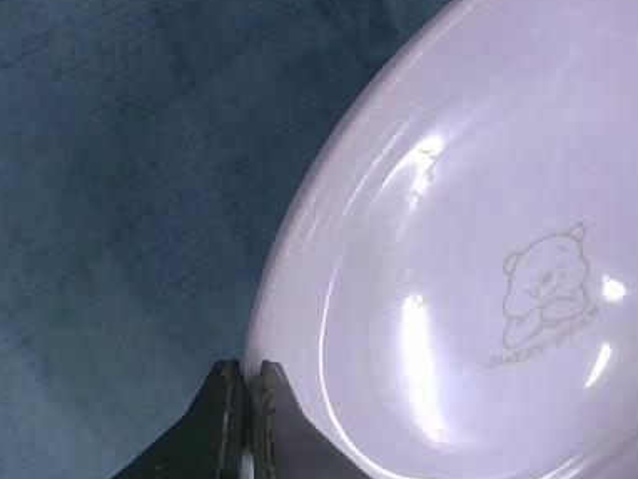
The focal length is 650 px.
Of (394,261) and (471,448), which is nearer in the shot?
(394,261)

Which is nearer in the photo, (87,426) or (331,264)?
(331,264)

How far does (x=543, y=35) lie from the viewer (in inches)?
5.70

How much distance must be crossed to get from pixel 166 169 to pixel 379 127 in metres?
0.097

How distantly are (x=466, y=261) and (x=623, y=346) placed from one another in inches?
3.12

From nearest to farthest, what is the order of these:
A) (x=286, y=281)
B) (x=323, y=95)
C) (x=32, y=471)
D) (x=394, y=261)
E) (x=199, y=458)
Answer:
1. (x=199, y=458)
2. (x=286, y=281)
3. (x=394, y=261)
4. (x=32, y=471)
5. (x=323, y=95)

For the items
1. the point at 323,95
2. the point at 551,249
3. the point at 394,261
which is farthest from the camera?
the point at 323,95

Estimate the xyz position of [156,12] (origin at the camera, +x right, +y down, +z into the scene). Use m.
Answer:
(-0.049, -0.068, 0.197)

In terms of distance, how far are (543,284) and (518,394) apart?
0.038m

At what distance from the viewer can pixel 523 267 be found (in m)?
0.181

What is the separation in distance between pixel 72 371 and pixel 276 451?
0.136 metres

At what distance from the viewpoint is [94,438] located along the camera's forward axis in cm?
21.4

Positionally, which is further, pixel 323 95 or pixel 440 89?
pixel 323 95

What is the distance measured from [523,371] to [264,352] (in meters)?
0.096

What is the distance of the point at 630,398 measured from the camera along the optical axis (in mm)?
225

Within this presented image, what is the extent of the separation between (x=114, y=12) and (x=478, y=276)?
0.417 feet

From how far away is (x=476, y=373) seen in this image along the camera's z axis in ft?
0.629

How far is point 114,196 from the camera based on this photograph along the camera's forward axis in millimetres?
200

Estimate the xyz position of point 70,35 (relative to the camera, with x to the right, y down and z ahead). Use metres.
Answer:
(-0.071, -0.058, 0.185)

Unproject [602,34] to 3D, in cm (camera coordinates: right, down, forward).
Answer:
(6.1, -4.4, 15.3)

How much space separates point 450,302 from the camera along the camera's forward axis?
17.5 cm

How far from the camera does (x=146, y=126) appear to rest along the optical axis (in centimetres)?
20.2

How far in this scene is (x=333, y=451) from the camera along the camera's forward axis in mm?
91
